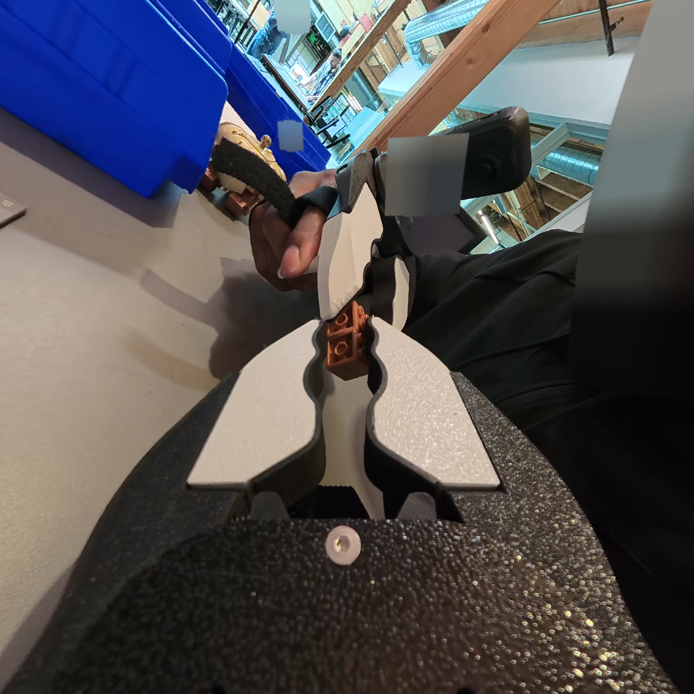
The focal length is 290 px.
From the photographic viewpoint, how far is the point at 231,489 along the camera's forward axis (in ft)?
0.201

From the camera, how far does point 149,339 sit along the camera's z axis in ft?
0.510

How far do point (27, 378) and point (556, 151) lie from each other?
158.91 inches

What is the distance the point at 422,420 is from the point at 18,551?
123 mm

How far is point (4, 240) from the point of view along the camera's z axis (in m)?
0.130

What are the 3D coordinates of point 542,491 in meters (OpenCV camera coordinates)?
(0.041, 0.030, 0.061)

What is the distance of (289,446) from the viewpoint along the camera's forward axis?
0.070 meters

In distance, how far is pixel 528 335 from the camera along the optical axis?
11.00 inches

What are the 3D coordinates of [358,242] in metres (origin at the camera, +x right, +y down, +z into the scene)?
(0.006, -0.053, 0.148)

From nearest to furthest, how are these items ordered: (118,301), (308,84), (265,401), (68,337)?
(265,401) → (68,337) → (118,301) → (308,84)

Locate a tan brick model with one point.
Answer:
(230, 181)

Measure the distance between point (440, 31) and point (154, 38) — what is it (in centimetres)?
533.9

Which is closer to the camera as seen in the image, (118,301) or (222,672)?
(222,672)

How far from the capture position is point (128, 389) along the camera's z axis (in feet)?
0.437

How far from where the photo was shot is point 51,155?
17.6 cm

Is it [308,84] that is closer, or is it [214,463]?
[214,463]

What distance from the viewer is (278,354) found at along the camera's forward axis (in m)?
0.101

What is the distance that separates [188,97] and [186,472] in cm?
21.8
